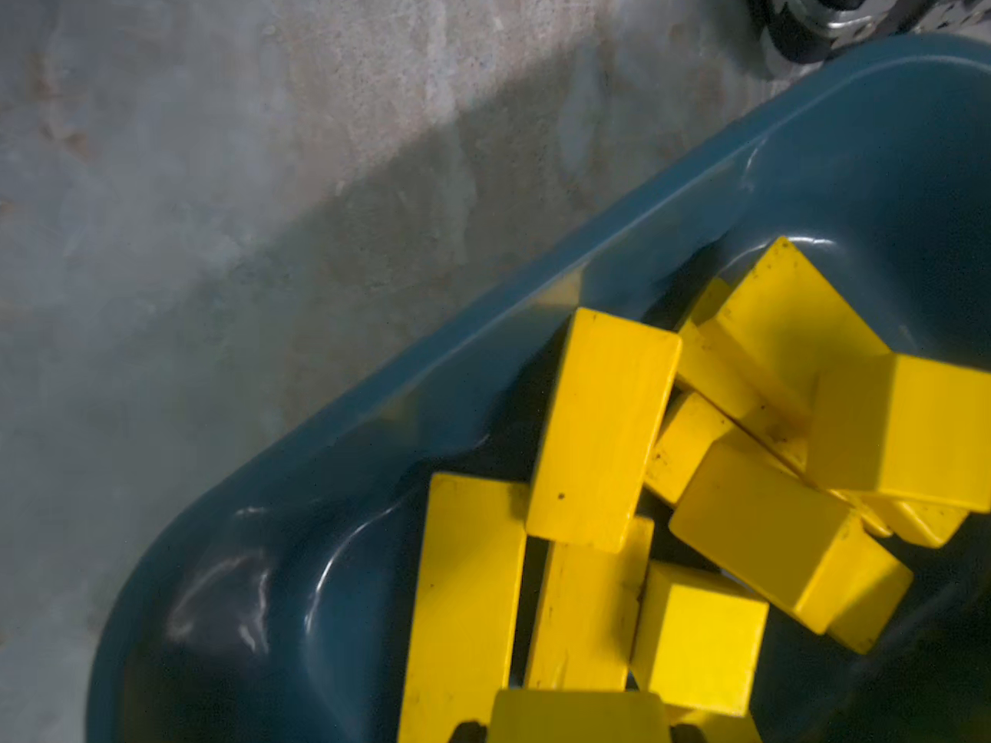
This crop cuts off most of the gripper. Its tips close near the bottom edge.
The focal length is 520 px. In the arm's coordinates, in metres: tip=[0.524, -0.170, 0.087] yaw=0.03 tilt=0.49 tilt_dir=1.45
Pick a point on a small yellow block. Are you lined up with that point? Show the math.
Small yellow block: at (591, 582)
Going straight down, the gripper lands at: (556, 633)
Offset right in the image ≈ 0.009 m
Offset up in the image ≈ 0.014 m
Image right, in the arm's axes = (cos(yaw), sin(yaw)) = (cos(0.03), sin(0.03)) = (1.000, 0.030)
Image up, in the arm's axes = (-sin(yaw), cos(yaw)) = (-0.030, 1.000)
Move = offset right × image right + offset up × image up = 0.009 × (1.000, 0.030) + 0.014 × (-0.030, 1.000) = (0.009, 0.014) m
Goal = tip + move = (0.524, -0.170) + (0.009, 0.014) = (0.533, -0.156) m
Length of the move = √(0.009² + 0.014²) = 0.017 m
Lined up (within 0.02 m)? 0.017 < 0.02, so yes
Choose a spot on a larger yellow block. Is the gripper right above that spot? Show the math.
Larger yellow block: at (909, 437)
Going straight down, the gripper lands at: (556, 633)
Offset right in the image ≈ 0.081 m
Offset up in the image ≈ 0.052 m
Image right, in the arm's axes = (cos(yaw), sin(yaw)) = (cos(0.03), sin(0.03)) = (1.000, 0.030)
Image up, in the arm's axes = (-sin(yaw), cos(yaw)) = (-0.030, 1.000)
Move = offset right × image right + offset up × image up = 0.081 × (1.000, 0.030) + 0.052 × (-0.030, 1.000) = (0.079, 0.054) m
Goal = tip + move = (0.524, -0.170) + (0.079, 0.054) = (0.603, -0.116) m
Length of the move = √(0.079² + 0.054²) = 0.096 m
Lined up (within 0.02 m)? 0.096 ≥ 0.02, so no
